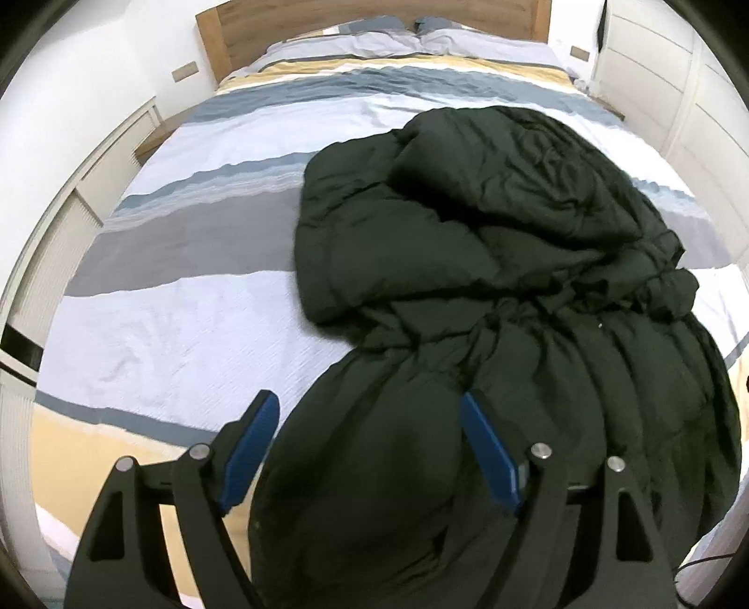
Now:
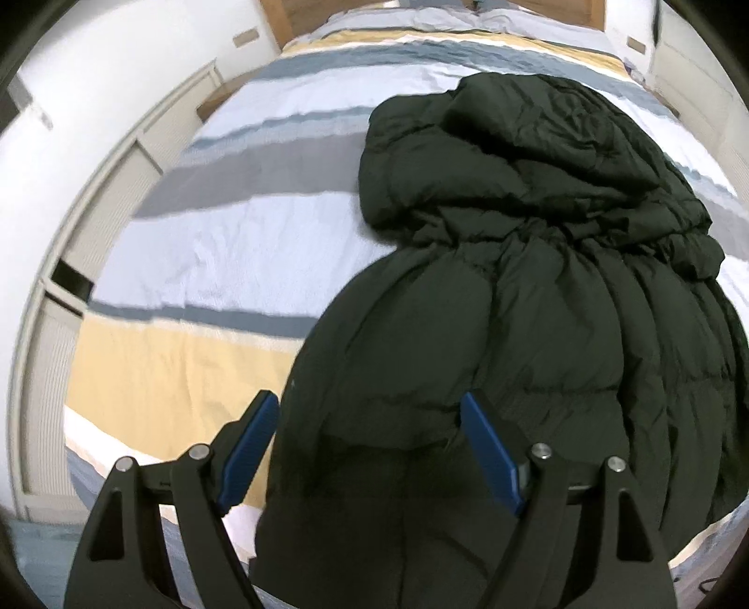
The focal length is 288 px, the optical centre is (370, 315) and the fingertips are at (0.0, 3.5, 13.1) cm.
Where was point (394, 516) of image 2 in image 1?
out of view
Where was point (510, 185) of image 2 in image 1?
[478, 269]
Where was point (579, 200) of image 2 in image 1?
[556, 273]
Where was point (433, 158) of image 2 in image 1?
[382, 237]
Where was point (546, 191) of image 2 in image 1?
[519, 269]
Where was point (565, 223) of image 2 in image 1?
[538, 297]
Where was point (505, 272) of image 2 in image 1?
[476, 379]
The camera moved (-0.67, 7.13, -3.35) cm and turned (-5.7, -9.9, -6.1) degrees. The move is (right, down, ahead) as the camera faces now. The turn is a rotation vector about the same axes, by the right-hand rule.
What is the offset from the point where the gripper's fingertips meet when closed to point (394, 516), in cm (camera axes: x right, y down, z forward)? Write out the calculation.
In image 1: out of view, so can't triangulate
Estimated depth ≈ 14.9 cm
Right of the camera ≈ 1.5 cm
Down from the camera ≈ 12.7 cm
Offset = (right, down, depth) − fingertips = (1.5, 12.7, 14.9) − (0.0, 3.5, 13.1) = (1.5, 9.2, 1.8) cm
Between the fingers? no
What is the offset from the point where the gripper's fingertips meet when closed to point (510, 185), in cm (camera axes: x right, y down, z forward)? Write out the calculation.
In image 1: (478, 269)
Lens distortion: too large to triangulate
Estimated depth ≈ 21.5 cm
Right of the camera ≈ 12.5 cm
Down from the camera ≈ -11.5 cm
Offset = (right, down, depth) − fingertips = (12.5, -11.5, 21.5) − (0.0, 3.5, 13.1) = (12.5, -15.0, 8.4) cm
Between the fingers? no
